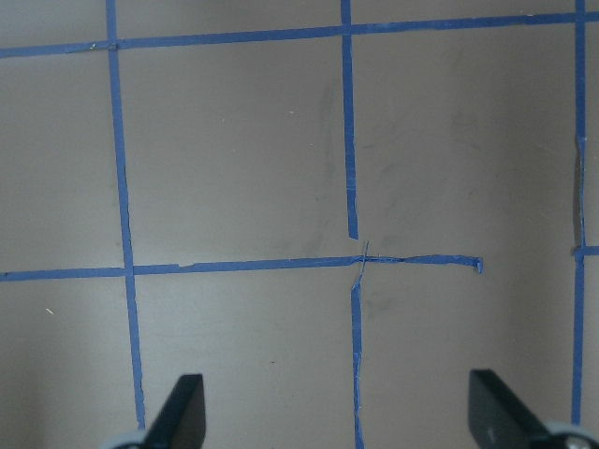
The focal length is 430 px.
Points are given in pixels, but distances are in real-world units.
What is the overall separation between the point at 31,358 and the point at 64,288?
0.298 ft

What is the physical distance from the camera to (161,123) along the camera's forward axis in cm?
45.3

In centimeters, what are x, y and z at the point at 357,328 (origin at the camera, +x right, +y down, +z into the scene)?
(6.1, 11.1, 46.9)

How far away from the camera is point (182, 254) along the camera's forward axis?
466mm

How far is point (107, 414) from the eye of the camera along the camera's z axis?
486 mm

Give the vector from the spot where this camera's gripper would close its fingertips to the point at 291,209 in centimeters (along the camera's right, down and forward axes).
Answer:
(-2.2, -7.6, 29.8)

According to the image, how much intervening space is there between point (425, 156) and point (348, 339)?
0.689 ft

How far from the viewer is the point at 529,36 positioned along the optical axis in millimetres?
434

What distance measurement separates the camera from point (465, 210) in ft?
1.487

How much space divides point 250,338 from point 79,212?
228mm

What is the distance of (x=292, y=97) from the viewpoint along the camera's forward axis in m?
0.447

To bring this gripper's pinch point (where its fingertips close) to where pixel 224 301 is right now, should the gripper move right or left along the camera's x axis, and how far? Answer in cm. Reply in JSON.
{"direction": "left", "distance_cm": 9.5}

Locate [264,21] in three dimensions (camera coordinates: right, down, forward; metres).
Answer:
(-0.037, -0.207, 0.440)

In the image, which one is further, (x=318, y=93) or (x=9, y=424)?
(x=9, y=424)

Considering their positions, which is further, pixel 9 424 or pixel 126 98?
pixel 9 424

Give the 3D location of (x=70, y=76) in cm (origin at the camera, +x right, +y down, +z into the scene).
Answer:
(-24.0, -15.6, 45.1)

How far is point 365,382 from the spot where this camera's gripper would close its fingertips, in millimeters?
338

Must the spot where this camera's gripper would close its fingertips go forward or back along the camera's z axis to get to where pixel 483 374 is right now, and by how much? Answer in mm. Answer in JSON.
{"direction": "back", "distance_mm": 22}

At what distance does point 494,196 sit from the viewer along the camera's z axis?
45.1cm

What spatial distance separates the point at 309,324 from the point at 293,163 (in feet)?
0.568

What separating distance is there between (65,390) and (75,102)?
0.317 m

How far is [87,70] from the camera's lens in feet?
1.476

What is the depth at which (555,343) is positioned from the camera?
1.522ft

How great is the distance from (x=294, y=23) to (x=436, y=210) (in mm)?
240
